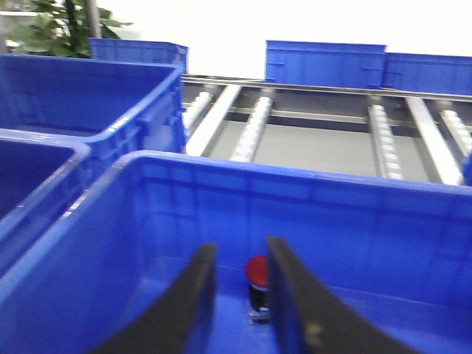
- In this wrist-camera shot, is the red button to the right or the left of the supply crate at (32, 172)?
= right
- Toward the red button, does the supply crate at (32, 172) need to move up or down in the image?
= down
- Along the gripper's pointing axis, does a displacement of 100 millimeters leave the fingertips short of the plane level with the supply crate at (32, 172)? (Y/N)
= Y
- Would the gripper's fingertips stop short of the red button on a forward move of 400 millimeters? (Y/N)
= N
